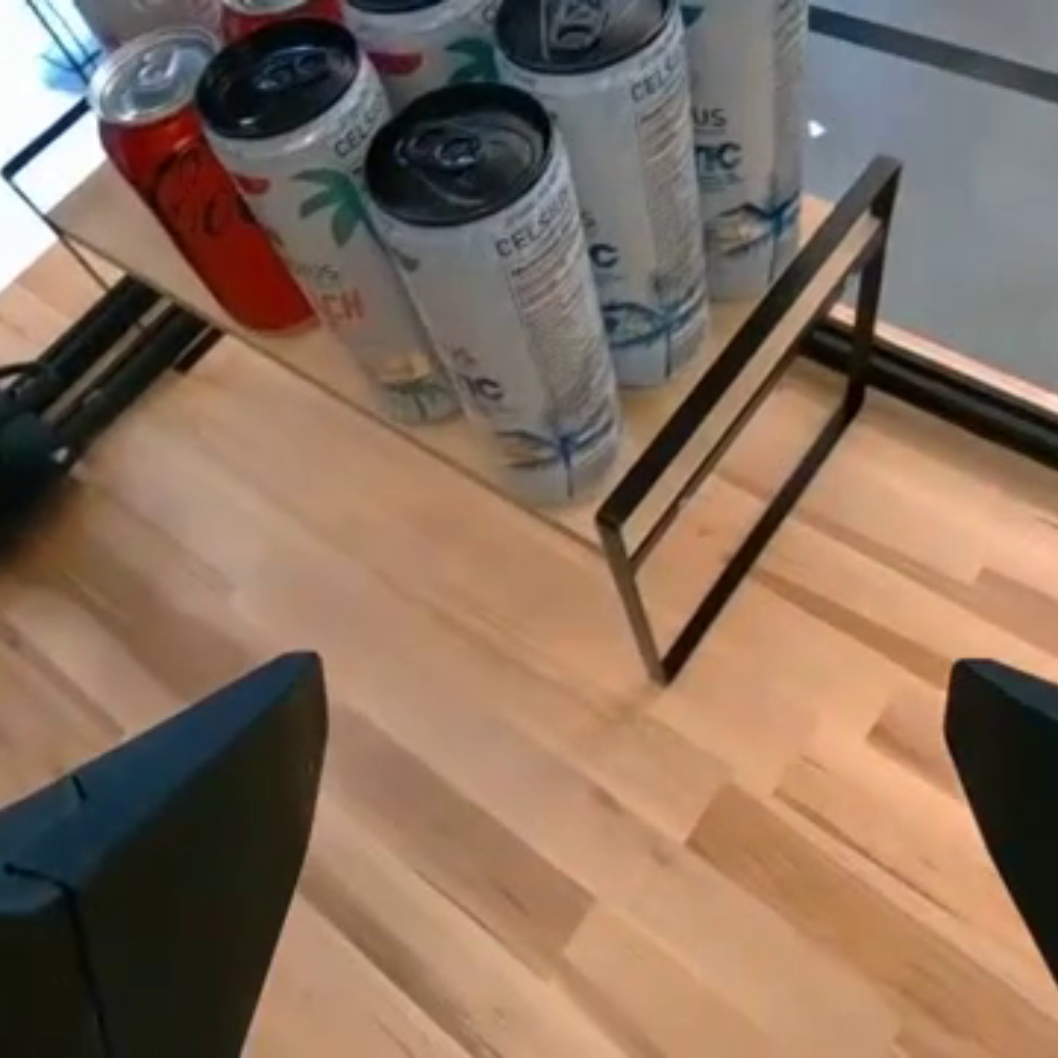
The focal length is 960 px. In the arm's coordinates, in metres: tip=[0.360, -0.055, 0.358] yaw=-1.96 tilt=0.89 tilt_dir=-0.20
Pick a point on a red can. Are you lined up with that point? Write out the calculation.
Red can: at (145, 83)
Spot straight below the gripper: (782, 960)
Offset right in the picture ≈ -0.198 m
Offset up in the picture ≈ 0.288 m
Picture right, in the arm's axes = (cos(yaw), sin(yaw)) = (cos(-1.96), sin(-1.96)) = (-0.379, -0.925)
Picture up, in the arm's axes = (-sin(yaw), cos(yaw)) = (0.925, -0.379)
Move = offset right · picture right + offset up · picture up = -0.198 · (-0.379, -0.925) + 0.288 · (0.925, -0.379) = (0.341, 0.074) m
New position = tip + move = (0.360, -0.055) + (0.341, 0.074) = (0.701, 0.019) m
Distance to move = √(0.341² + 0.074²) = 0.349 m
Lined up (within 0.02 m)? 0.349 ≥ 0.02, so no
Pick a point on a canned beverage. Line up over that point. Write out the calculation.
Canned beverage: at (295, 107)
Spot straight below the gripper: (782, 960)
Offset right in the picture ≈ -0.110 m
Offset up in the picture ≈ 0.214 m
Picture right, in the arm's axes = (cos(yaw), sin(yaw)) = (cos(-1.96), sin(-1.96)) = (-0.379, -0.925)
Picture up, in the arm's axes = (-sin(yaw), cos(yaw)) = (0.925, -0.379)
Move = offset right · picture right + offset up · picture up = -0.110 · (-0.379, -0.925) + 0.214 · (0.925, -0.379) = (0.240, 0.021) m
New position = tip + move = (0.360, -0.055) + (0.240, 0.021) = (0.600, -0.034) m
Distance to move = √(0.240² + 0.021²) = 0.241 m
Already lined up (within 0.02 m)? 0.241 ≥ 0.02, so no
